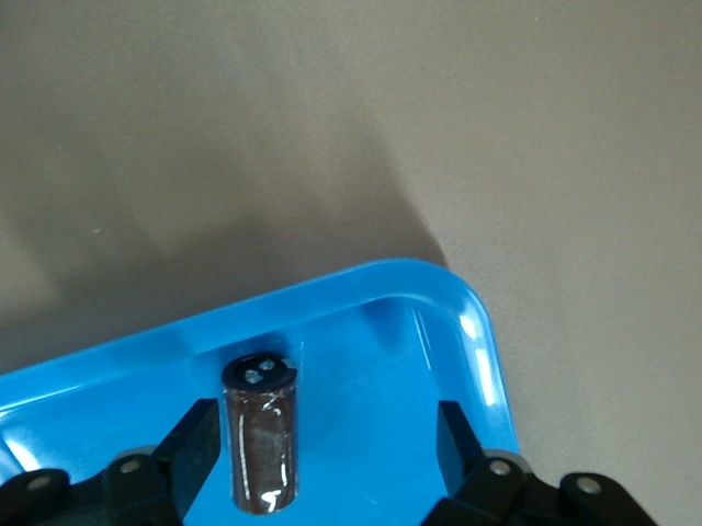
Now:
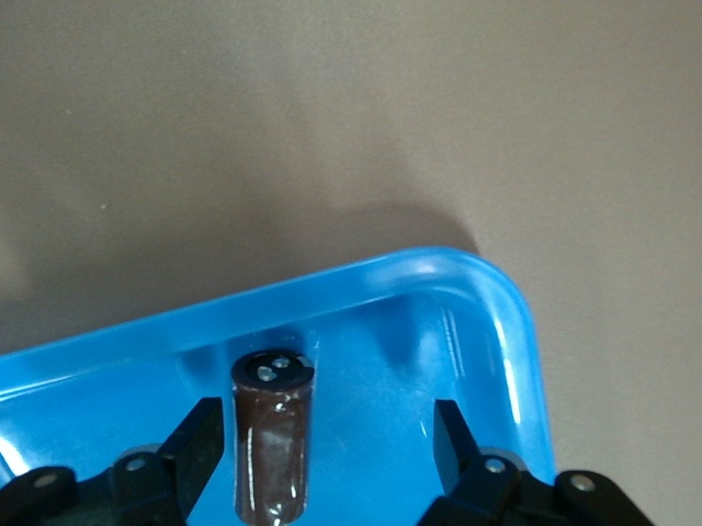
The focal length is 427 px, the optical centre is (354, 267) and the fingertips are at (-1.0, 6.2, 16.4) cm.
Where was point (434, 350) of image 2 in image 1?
[408, 347]
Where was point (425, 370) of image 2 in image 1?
[401, 366]
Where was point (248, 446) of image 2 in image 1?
[240, 442]
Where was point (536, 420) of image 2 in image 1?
[500, 407]
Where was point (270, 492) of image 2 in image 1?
[262, 482]
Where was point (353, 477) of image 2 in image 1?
[341, 464]
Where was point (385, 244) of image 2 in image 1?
[358, 255]
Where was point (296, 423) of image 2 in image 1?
[283, 420]
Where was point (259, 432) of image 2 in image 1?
[248, 430]
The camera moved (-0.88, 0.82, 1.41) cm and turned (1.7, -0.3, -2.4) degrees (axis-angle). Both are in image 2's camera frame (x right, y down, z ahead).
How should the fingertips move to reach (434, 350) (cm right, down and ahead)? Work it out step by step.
Same point in image 1: (408, 347)
Lens distortion: small
Corrected for the turn = (408, 347) rotated by (-1.7, 0.3, 2.4) degrees = (407, 363)
Disparity in x = 407 - 434 = -27 px
Pixels from centre = 407 - 354 = 53 px
Depth = (focal length · move right - pixels from centre · move ahead) / disparity = (427 · (-0.88) - 53 · 1.41) / (-27) = (-375.76 - 74.73) / (-27) = -450.49 / (-27) = 16.7 cm
Right of the camera = (x - centre x) · depth / focal length = (434 - 354) · 16.7 / 427 = 3.1 cm
Down from the camera = (y - centre y) · depth / focal length = (350 - 267) · 16.7 / 427 = 3.2 cm
From the fingertips = (right, down, depth) - fingertips = (3.1, 3.2, 16.7) - (-1.0, 6.2, 16.4) = (4.1, -3.0, 0.3) cm
Between the fingers? no
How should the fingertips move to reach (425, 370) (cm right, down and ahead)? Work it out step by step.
Same point in image 1: (401, 366)
Lens distortion: small
Corrected for the turn = (401, 366) rotated by (-1.7, 0.3, 2.4) degrees = (399, 381)
Disparity in x = 399 - 425 = -26 px
Pixels from centre = 399 - 354 = 45 px
Depth = (focal length · move right - pixels from centre · move ahead) / disparity = (427 · (-0.88) - 45 · 1.41) / (-26) = (-375.76 - 63.45) / (-26) = -439.21 / (-26) = 16.9 cm
Right of the camera = (x - centre x) · depth / focal length = (425 - 354) · 16.9 / 427 = 2.8 cm
Down from the camera = (y - centre y) · depth / focal length = (370 - 267) · 16.9 / 427 = 4.1 cm
From the fingertips = (right, down, depth) - fingertips = (2.8, 4.1, 16.9) - (-1.0, 6.2, 16.4) = (3.8, -2.1, 0.5) cm
Between the fingers? no
